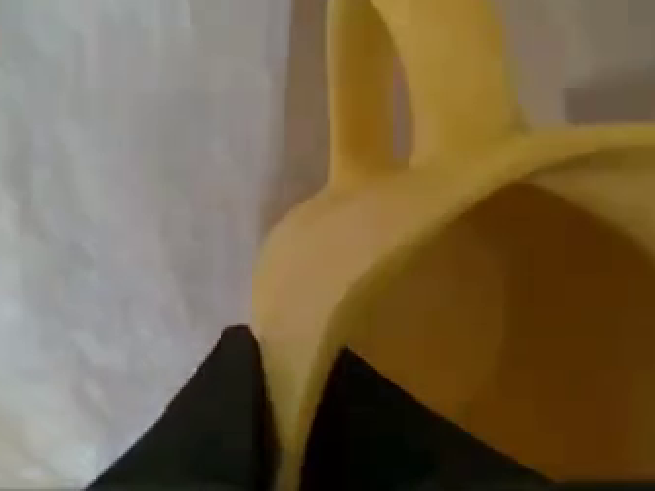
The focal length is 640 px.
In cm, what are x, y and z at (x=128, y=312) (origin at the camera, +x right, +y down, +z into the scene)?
(-6.6, 2.2, 20.2)

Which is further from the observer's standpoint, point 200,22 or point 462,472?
point 200,22

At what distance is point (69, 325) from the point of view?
7.80 inches

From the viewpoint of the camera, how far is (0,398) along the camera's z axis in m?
0.19

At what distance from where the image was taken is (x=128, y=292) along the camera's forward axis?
0.20 meters

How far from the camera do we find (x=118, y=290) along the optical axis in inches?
7.91

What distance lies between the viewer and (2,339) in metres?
0.19

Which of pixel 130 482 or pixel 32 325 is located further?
pixel 32 325

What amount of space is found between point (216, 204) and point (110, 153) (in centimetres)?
3.8

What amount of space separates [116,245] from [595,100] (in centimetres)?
16.5

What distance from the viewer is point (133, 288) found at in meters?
0.20

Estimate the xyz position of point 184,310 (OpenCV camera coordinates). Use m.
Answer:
(-0.047, 0.021, 0.205)

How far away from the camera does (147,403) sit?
20.4cm

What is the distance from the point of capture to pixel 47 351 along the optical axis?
0.646 ft

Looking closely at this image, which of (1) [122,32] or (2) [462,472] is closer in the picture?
(2) [462,472]

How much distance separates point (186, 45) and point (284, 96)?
1.42 inches

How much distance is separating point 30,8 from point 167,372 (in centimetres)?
12.7

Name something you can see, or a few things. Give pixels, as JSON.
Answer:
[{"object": "glossy yellow ceramic mug", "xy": [534, 292]}]
